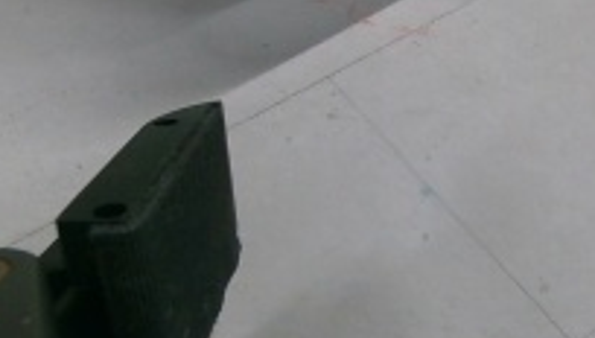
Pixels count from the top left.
Query: How do the point at x=179, y=1 and the point at x=538, y=263 compare, which is closer to the camera?
Result: The point at x=538, y=263.
Query: Checking: how far is the point at x=374, y=10 from my camera right now? Round it. Don't use digits.
Result: Nineteen centimetres.
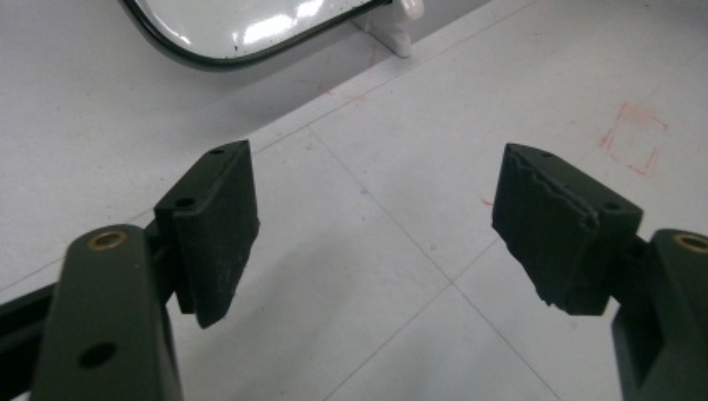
Query: How do the point at x=650, y=271 and the point at x=386, y=104 compare, which is closer to the camera?
Result: The point at x=650, y=271.
Query: Checking: how far is the point at x=186, y=137 from my camera right now? Round it. Don't use digits.
Result: Sixteen centimetres.
